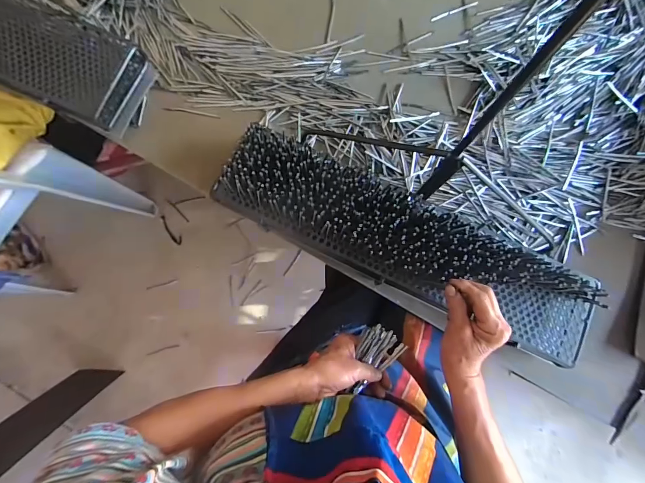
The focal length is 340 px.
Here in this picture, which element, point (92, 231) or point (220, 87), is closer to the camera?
point (220, 87)

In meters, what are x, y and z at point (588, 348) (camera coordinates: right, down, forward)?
(0.473, 0.190, 0.575)

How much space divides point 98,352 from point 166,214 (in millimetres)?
497

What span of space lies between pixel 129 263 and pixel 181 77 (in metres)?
0.753

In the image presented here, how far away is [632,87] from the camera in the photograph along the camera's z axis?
608 millimetres

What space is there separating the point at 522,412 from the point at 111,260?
1427mm

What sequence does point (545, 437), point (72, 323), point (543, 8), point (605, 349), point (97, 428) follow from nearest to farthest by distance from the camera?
point (97, 428)
point (605, 349)
point (543, 8)
point (545, 437)
point (72, 323)

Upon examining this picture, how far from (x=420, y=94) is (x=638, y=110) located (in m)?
0.404

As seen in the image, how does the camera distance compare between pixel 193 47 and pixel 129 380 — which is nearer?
pixel 193 47

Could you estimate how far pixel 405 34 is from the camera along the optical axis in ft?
2.154

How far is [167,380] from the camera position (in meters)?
1.097

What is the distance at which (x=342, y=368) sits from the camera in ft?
1.424

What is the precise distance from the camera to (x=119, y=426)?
1.170ft

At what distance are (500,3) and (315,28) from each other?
1.255 feet

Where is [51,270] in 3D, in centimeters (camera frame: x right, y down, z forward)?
(-91.1, 9.5, 118.8)

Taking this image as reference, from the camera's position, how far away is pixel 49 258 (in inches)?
46.55

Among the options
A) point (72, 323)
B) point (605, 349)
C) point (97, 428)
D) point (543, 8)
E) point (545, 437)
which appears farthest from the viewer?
point (72, 323)

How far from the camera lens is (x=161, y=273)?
1178 mm

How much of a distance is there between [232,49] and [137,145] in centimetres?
26.0

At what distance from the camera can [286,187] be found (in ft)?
1.625

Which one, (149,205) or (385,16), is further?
(149,205)

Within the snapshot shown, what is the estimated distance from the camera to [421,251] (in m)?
0.470

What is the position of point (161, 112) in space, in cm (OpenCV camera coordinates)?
(-30.5, -24.7, 65.8)
